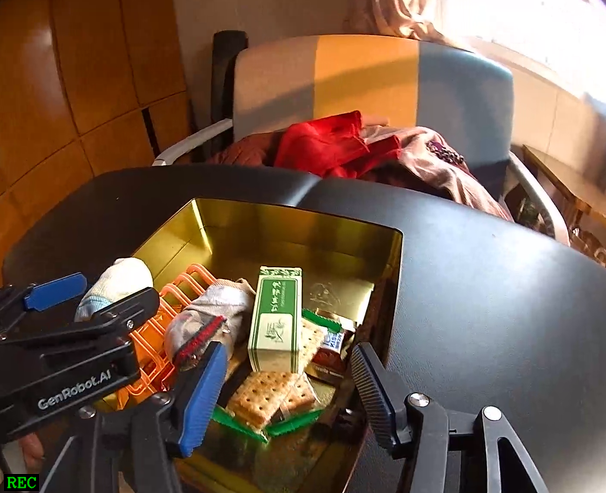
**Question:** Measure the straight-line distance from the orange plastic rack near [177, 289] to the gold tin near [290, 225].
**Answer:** roughly 15.7 centimeters

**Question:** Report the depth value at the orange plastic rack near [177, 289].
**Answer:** roughly 20.2 centimeters

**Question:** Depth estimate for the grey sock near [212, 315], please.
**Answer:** roughly 16.5 centimeters

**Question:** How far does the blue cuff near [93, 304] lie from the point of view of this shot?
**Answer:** roughly 13.2 centimeters

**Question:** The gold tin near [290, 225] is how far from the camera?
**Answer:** roughly 31.7 centimeters

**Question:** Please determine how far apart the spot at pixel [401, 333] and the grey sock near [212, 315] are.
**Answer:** roughly 17.8 centimeters

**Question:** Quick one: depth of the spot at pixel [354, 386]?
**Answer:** roughly 17.3 centimeters

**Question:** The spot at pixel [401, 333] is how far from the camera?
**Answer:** roughly 23.8 centimeters

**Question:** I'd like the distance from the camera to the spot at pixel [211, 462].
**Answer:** roughly 14.5 centimeters

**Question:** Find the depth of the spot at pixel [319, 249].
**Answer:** roughly 32.0 centimeters

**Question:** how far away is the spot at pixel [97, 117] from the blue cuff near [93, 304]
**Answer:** roughly 119.6 centimeters

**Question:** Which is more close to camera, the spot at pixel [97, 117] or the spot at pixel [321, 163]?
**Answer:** the spot at pixel [321, 163]

